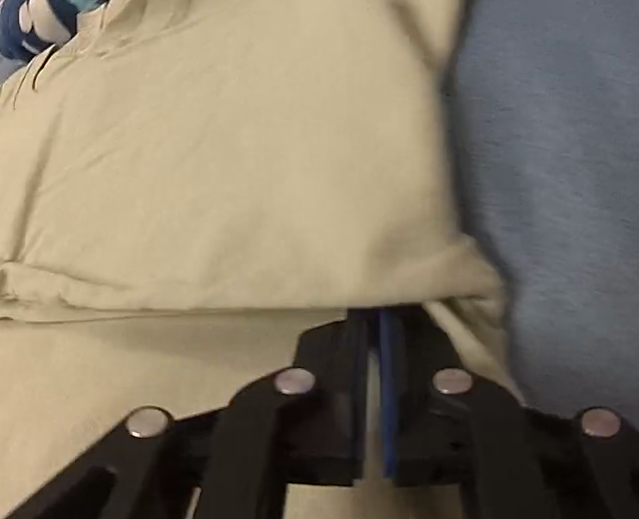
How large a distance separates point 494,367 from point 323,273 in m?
0.046

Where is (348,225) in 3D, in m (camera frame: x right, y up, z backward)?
(0.007, 0.008, -0.117)

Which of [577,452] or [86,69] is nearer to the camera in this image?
[577,452]

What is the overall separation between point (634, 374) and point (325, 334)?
2.69 inches

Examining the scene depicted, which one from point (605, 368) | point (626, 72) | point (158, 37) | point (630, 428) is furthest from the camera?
point (158, 37)

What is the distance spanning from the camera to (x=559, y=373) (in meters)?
0.092

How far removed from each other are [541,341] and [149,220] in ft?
0.420

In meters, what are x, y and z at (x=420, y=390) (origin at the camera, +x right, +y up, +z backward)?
(0.018, -0.025, -0.084)

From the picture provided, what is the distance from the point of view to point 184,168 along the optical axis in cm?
16.3

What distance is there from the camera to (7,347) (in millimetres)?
160

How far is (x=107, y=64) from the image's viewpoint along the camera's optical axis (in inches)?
8.99

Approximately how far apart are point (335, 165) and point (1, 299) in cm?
16.0

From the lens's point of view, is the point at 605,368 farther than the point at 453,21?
No

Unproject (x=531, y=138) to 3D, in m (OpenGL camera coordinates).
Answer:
(0.057, 0.031, -0.116)

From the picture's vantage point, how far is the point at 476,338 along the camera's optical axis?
0.323 feet

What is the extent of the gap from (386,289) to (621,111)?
0.083 m

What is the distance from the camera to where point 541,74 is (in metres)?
0.124

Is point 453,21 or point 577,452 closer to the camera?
point 577,452

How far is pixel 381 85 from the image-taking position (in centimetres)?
12.8

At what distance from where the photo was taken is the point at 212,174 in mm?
154

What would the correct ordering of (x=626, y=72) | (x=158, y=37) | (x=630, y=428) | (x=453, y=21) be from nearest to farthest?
(x=630, y=428) < (x=626, y=72) < (x=453, y=21) < (x=158, y=37)

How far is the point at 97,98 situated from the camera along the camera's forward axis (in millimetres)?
216

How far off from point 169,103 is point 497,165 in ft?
0.455
